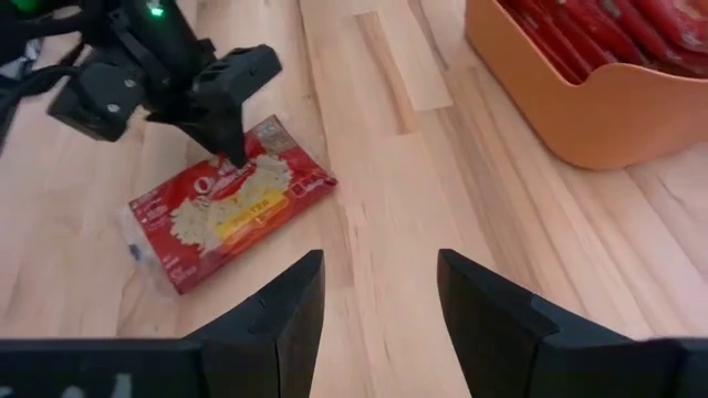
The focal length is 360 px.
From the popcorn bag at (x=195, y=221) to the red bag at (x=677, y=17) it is 40.7 centimeters.
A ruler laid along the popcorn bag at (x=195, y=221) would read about 16.7 centimeters.
